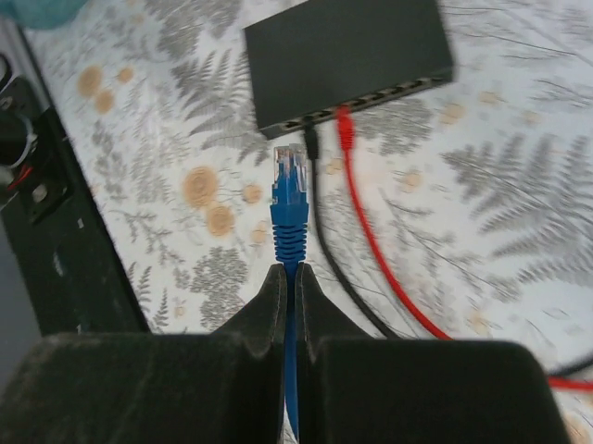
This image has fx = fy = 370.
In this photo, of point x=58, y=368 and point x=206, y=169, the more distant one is point x=206, y=169.
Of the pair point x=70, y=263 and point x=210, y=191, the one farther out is point x=70, y=263.
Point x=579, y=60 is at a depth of 247 millimeters.
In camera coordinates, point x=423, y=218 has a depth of 269 millimeters.
